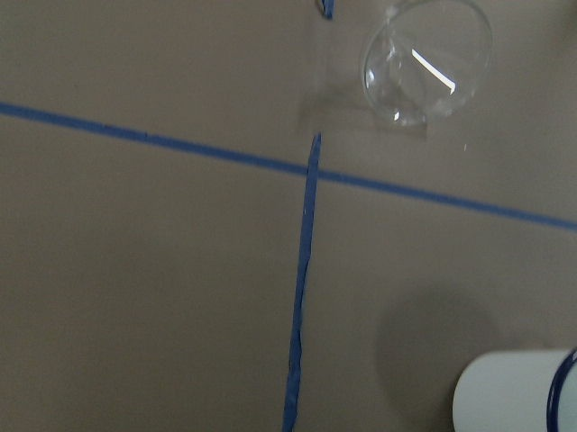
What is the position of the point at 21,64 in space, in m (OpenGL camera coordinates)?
(-0.197, 0.114, -0.307)

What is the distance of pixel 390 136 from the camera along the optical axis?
14.50 inches

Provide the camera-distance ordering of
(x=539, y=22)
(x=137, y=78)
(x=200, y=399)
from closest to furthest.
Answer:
(x=200, y=399), (x=137, y=78), (x=539, y=22)

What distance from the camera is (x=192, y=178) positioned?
313 mm

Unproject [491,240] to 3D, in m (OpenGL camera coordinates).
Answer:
(0.176, -0.020, -0.363)

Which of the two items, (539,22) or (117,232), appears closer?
(117,232)

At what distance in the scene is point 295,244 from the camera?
31.9 cm

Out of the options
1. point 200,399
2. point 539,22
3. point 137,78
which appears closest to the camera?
point 200,399

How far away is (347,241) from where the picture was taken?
330mm

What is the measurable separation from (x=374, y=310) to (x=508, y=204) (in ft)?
0.548

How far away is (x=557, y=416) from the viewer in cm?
21.9

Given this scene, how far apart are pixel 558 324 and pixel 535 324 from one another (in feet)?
0.077

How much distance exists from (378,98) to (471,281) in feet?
0.584

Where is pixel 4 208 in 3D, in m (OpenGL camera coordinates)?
(-0.189, 0.006, -0.278)

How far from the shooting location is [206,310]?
290mm

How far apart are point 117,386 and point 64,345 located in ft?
0.140

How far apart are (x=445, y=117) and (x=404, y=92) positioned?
0.046m

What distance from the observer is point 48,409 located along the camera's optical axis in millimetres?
251

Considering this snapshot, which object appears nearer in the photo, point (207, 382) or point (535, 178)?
point (207, 382)

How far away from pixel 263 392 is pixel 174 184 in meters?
0.160

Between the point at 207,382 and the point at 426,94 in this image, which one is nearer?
the point at 207,382

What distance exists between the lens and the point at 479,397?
0.938ft

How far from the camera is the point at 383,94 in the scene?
1.244ft
